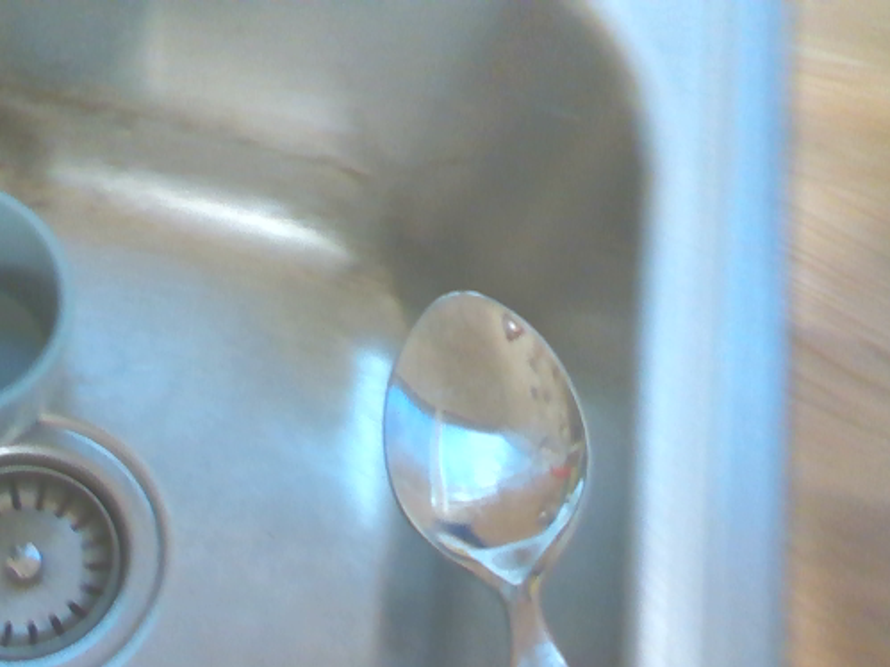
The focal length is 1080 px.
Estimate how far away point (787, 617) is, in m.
0.291
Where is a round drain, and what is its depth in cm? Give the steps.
Location: (20, 553)
Endpoints: (19, 468), (19, 658)
Size in the image = 658 - 468 = 190 px
Physical size ~ 7.9 cm
Depth = focal length * physical size / size in the image = 1080 * 7.9 / 190 = 44.9 cm
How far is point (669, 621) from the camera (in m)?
0.284
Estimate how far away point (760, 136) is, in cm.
33.5
